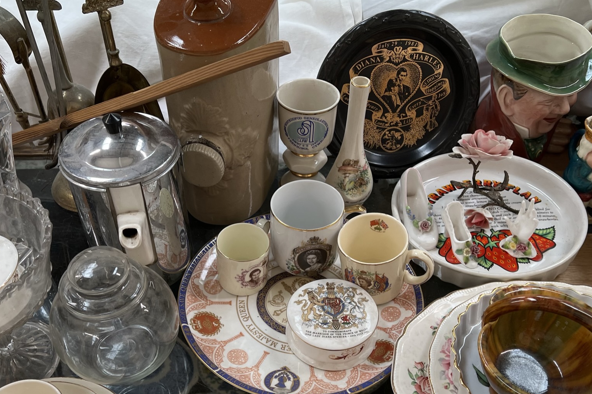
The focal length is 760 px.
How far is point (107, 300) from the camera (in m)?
0.673
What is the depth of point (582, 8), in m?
1.020
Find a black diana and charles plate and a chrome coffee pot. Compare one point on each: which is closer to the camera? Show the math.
Black diana and charles plate: at (405, 86), depth ~ 91.5 cm
Chrome coffee pot: at (129, 186), depth ~ 71.0 cm
Compare the depths: 71.0 < 91.5
Answer: chrome coffee pot
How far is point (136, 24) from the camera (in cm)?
102.9
